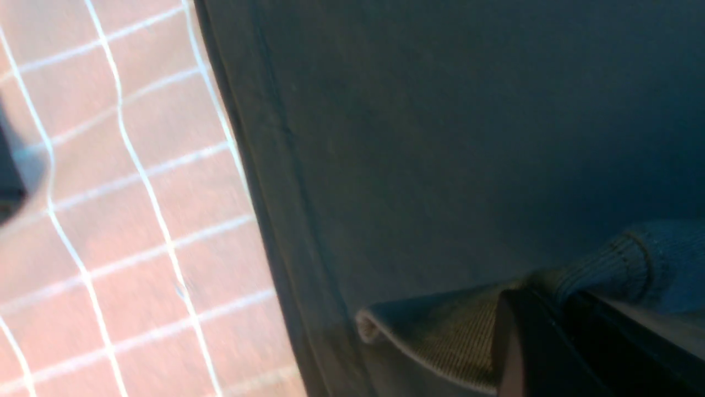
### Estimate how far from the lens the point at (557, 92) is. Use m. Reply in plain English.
In camera coordinates, the point at (557, 92) has a depth of 0.25 metres.

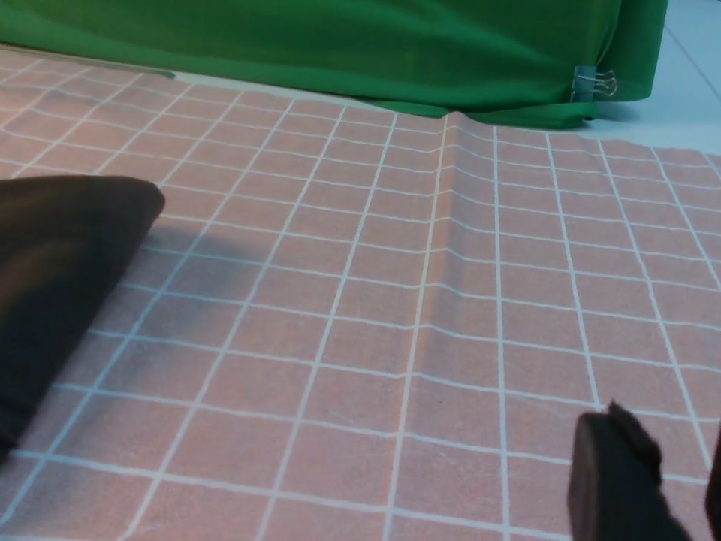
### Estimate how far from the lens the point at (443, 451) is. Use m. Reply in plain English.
In camera coordinates, the point at (443, 451) has a depth of 0.32 metres.

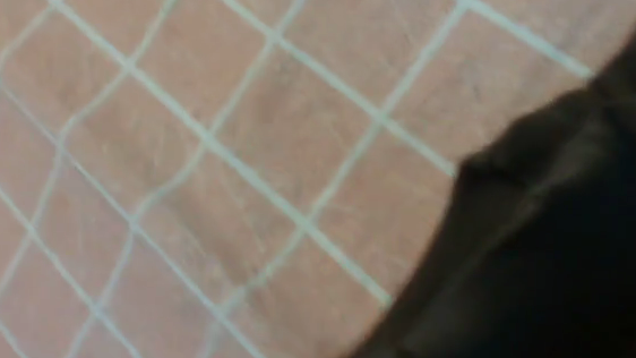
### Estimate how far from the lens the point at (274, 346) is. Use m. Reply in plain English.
In camera coordinates, the point at (274, 346) has a depth of 0.32 metres.

